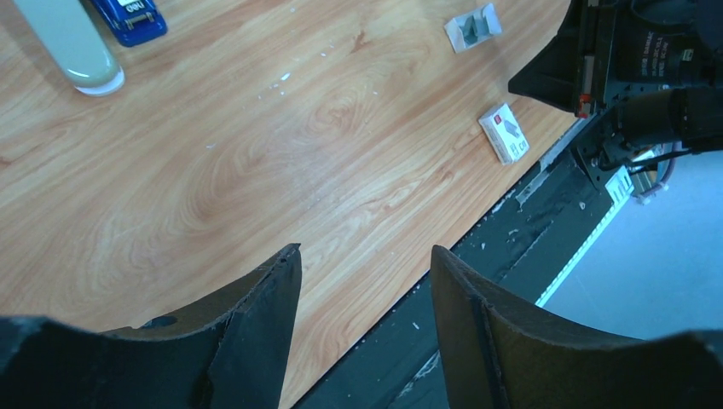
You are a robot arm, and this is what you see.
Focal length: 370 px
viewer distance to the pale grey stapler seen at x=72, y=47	20.0cm
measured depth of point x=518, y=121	39.5cm
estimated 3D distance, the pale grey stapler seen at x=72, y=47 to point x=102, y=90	3.4cm
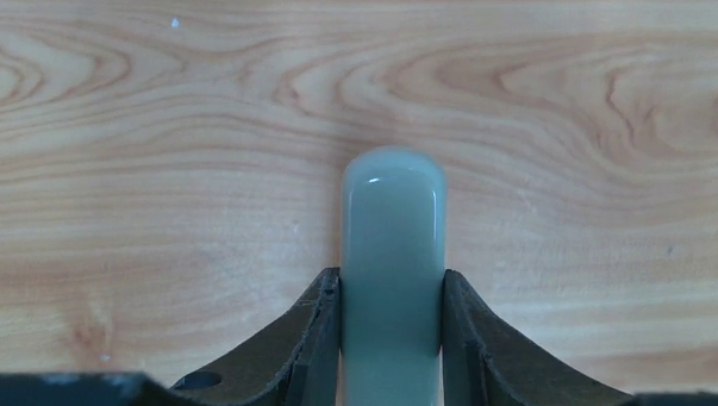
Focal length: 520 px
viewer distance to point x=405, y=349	13.9cm
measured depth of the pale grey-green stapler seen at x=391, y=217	13.7cm
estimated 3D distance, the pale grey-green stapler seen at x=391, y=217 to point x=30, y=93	13.4cm
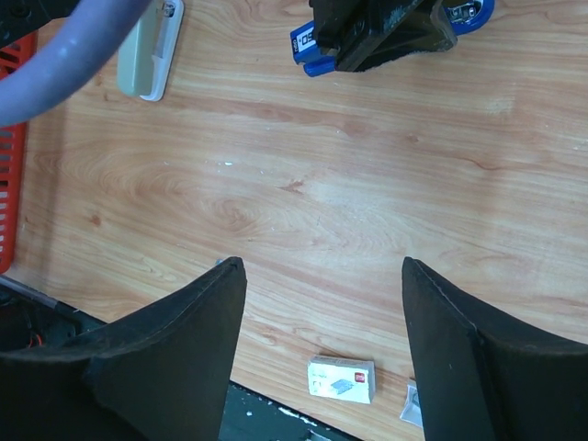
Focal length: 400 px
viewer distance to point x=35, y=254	53.6cm
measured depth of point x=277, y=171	36.4cm
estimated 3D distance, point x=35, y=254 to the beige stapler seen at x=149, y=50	32.3cm
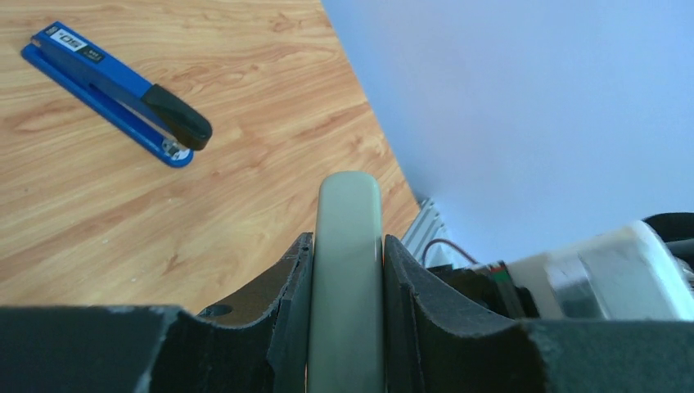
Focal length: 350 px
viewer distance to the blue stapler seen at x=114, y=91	30.5cm
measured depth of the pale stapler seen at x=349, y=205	13.8cm
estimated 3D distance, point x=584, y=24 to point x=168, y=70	62.6cm
